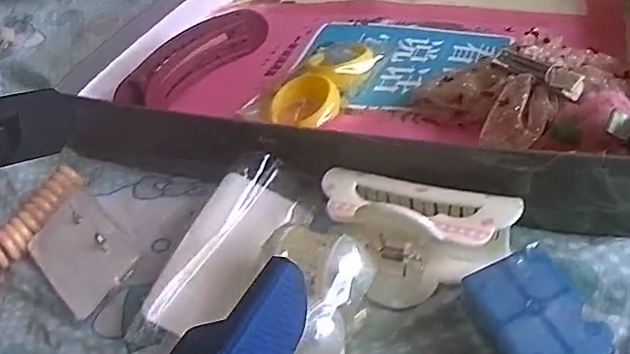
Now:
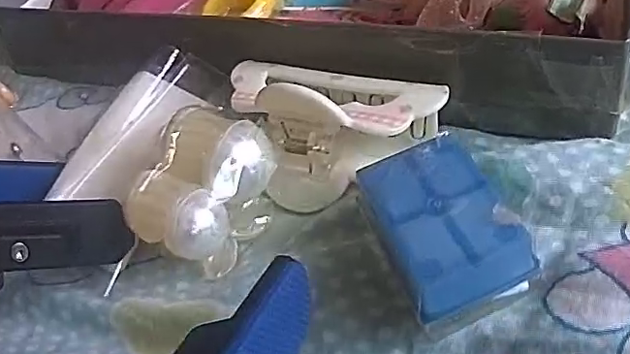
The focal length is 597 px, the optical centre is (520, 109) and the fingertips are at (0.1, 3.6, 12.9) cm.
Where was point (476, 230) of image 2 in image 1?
[569, 328]
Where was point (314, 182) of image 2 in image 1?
[407, 282]
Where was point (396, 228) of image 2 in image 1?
[503, 328]
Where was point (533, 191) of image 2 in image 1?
[601, 287]
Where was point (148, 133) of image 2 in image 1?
[251, 240]
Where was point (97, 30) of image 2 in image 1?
[171, 126]
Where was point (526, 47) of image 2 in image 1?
[593, 165]
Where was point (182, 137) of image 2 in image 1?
[292, 254]
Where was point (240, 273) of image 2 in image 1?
out of view
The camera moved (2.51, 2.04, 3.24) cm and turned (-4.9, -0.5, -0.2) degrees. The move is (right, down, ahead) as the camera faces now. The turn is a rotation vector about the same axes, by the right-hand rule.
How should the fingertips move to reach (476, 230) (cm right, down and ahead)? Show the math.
Same point in image 1: (569, 328)
Lens distortion: small
With the camera's turn undone = (569, 328) rotated by (4.9, 0.5, 0.2) degrees = (572, 272)
Shift in x = 572 − 476 = 96 px
Pixels from centre = 572 − 520 = 52 px
Depth = (focal length × move right − pixels from centre × move ahead) / shift = (597 × 2.51 − 52 × 3.24) / 96 = (1498.47 − 168.48) / 96 = 1329.99 / 96 = 13.9 cm
Right of the camera = (x − centre x) × depth / focal length = (476 − 520) × 13.9 / 597 = -1.0 cm
Down from the camera = (y − centre y) × depth / focal length = (230 − 109) × 13.9 / 597 = 2.8 cm
From the fingertips = (right, down, depth) − fingertips = (-1.0, 2.8, 13.9) − (0.1, 3.6, 12.9) = (-1.1, -0.8, 1.0) cm
Would closing now pinch that exact spot? maybe
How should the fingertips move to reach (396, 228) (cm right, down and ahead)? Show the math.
Same point in image 1: (503, 328)
Lens distortion: small
With the camera's turn undone = (503, 328) rotated by (4.9, 0.5, 0.2) degrees = (508, 272)
Shift in x = 508 − 396 = 112 px
Pixels from centre = 508 − 520 = -12 px
Depth = (focal length × move right − pixels from centre × move ahead) / shift = (597 × 2.51 − (-12) × 3.24) / 112 = (1498.47 − (-38.88)) / 112 = 1537.35 / 112 = 13.7 cm
Right of the camera = (x − centre x) × depth / focal length = (396 − 520) × 13.7 / 597 = -2.8 cm
Down from the camera = (y − centre y) × depth / focal length = (228 − 109) × 13.7 / 597 = 2.7 cm
From the fingertips = (right, down, depth) − fingertips = (-2.8, 2.7, 13.7) − (0.1, 3.6, 12.9) = (-2.9, -0.9, 0.8) cm
Would closing now pinch that exact spot? maybe
